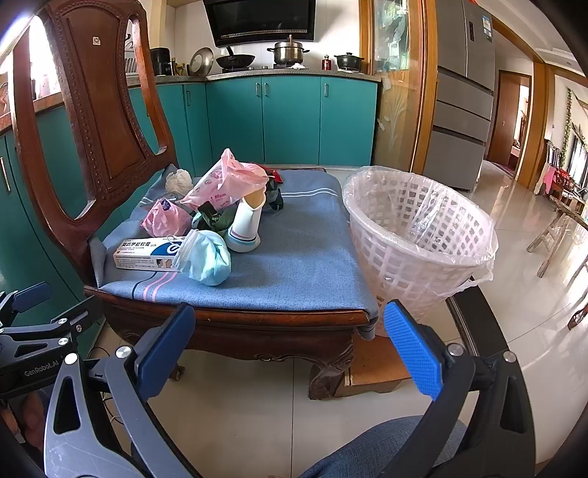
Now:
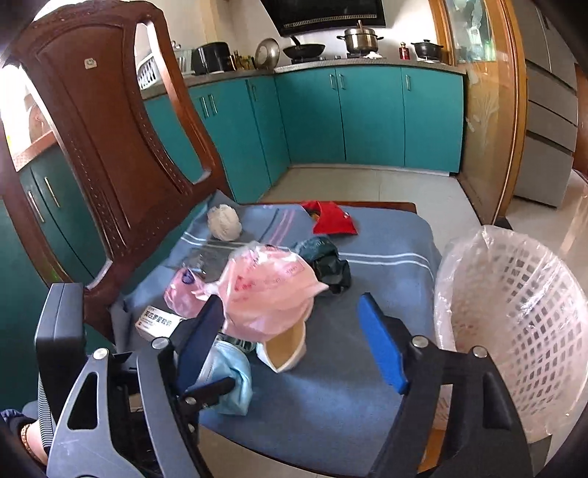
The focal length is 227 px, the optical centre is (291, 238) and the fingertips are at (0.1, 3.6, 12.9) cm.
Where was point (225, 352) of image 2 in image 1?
[204, 233]
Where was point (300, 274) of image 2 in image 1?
[258, 168]
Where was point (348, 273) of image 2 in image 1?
[281, 197]
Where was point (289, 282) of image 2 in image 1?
[251, 172]
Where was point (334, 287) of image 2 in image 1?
[273, 205]
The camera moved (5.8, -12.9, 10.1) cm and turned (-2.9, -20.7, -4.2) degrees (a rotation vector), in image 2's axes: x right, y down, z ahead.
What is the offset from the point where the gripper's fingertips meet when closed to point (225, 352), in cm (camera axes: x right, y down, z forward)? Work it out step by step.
Same point in image 1: (204, 233)
Lens distortion: too large to triangulate
Estimated depth ≈ 18.4 cm
Right of the camera ≈ -6.1 cm
Down from the camera ≈ 10.5 cm
Offset = (right, down, depth) - fingertips = (-6.1, 10.5, 18.4) - (0.1, 3.6, 12.9) = (-6.2, 6.9, 5.5) cm
Between the fingers? no
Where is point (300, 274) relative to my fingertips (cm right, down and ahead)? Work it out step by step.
Same point in image 1: (258, 168)
Lens distortion: small
Corrected for the turn = (258, 168) rotated by (2.9, 20.7, 4.2) degrees = (347, 155)
Disparity in y = 155 - 274 = -119 px
Pixels from centre = 155 - 238 = -83 px
Depth = (focal length · move down - pixels from centre · move ahead) / disparity = (227 · (-12.9) - (-83) · 10.1) / (-119) = (-2928.3 - (-838.3)) / (-119) = -2090 / (-119) = 17.6 cm
Right of the camera = (x - centre x) · depth / focal length = (300 - 291) · 17.6 / 227 = 0.7 cm
Down from the camera = (y - centre y) · depth / focal length = (274 - 238) · 17.6 / 227 = 2.8 cm
Offset = (right, down, depth) - fingertips = (0.7, 2.8, 17.6) - (0.1, 3.6, 12.9) = (0.6, -0.8, 4.7) cm
Between the fingers? no
